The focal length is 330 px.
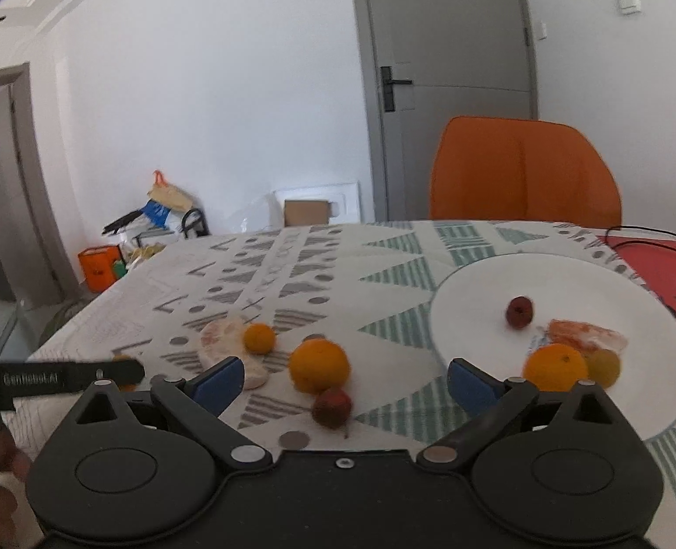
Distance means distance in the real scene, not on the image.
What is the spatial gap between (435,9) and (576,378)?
66.31 inches

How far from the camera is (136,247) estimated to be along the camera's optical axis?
1.85 meters

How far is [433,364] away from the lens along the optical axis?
21.1 cm

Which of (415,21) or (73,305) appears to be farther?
(73,305)

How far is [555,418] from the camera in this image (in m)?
0.06

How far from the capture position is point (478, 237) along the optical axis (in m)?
0.39

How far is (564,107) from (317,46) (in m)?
1.17

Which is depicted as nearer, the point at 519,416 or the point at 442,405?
the point at 519,416

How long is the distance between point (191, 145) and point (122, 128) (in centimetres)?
58.1

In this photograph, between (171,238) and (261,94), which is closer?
(261,94)

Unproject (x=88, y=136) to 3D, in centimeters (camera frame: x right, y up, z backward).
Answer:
(-175.1, 97.9, -164.3)

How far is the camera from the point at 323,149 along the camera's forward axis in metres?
1.55

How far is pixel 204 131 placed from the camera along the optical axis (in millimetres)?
1580

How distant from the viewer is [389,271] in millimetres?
331

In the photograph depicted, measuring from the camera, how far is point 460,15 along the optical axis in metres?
1.12

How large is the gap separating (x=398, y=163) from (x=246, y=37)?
3.426ft

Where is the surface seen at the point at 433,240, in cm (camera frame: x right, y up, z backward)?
(11.6, 4.2, -38.9)

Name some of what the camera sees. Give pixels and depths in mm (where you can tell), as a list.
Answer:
- white plate (488, 286): 245 mm
- bigger orange (319, 365): 192 mm
- dark red fruit (332, 406): 172 mm
- black cable (641, 241)
- yellow fruit (603, 368): 150 mm
- orange chair (524, 167): 624 mm
